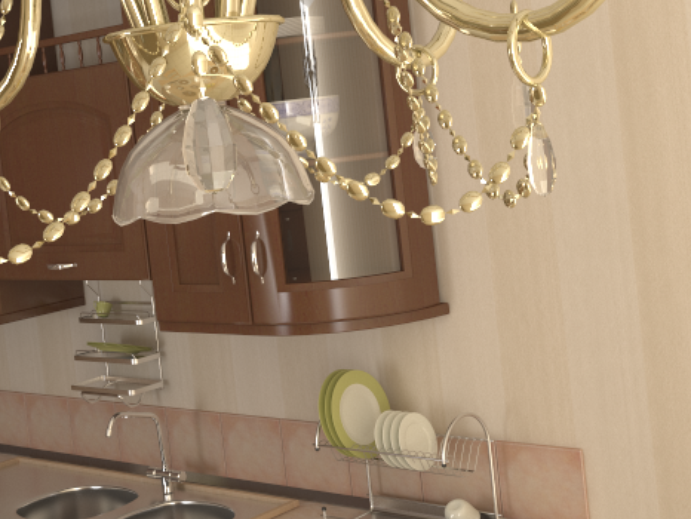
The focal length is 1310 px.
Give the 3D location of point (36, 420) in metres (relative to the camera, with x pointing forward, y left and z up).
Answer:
(3.84, 0.91, -0.47)

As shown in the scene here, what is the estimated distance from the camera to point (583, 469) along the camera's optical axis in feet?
8.97

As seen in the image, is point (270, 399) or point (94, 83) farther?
point (270, 399)

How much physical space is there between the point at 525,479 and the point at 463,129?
739 mm

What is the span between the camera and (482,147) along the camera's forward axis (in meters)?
2.76

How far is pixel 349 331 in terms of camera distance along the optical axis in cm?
278

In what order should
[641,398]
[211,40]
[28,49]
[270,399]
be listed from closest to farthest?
[211,40], [28,49], [641,398], [270,399]

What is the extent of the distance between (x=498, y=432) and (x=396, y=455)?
0.78ft

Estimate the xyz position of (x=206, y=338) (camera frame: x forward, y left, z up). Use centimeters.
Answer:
(336, 35, -20)

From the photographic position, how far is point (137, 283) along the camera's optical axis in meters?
3.49

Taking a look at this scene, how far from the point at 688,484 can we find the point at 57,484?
1693 millimetres

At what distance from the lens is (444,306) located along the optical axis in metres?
2.87

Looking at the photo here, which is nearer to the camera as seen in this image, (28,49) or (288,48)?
(28,49)

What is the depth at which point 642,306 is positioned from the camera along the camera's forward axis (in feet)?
8.54

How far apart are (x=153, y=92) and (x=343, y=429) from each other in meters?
2.29

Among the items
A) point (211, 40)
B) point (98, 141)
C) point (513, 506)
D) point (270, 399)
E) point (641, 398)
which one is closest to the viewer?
point (211, 40)

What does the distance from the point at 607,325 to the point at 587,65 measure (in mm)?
509

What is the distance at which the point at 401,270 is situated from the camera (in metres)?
2.80

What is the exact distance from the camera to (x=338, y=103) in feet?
8.95

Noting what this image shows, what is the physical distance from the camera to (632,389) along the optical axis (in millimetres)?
2644

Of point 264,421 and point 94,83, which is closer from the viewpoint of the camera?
point 94,83

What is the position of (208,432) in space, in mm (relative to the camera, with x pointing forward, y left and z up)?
(3392, 353, -442)

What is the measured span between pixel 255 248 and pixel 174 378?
0.81 m
